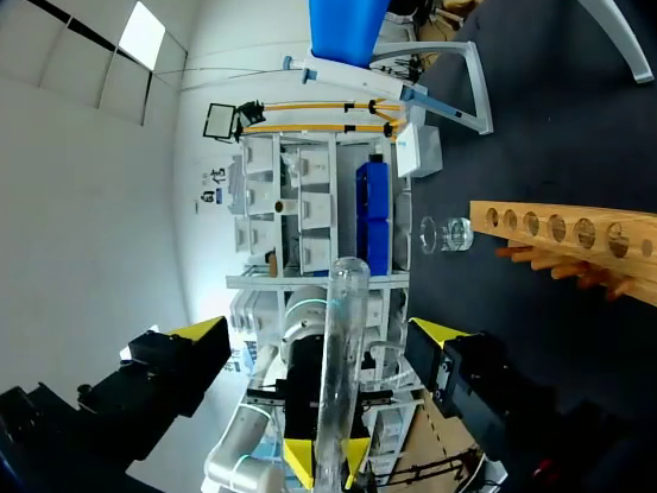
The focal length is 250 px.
the spot at (423, 311) depth = 2 feet
the spot at (163, 244) camera depth = 7 feet
the spot at (223, 133) depth value = 5 feet
distance camera to the spot at (320, 322) = 1 foot
depth reading for the spot at (419, 70) = 6 feet
front-most of the spot at (131, 208), the spot at (453, 264) = The spot at (453, 264)
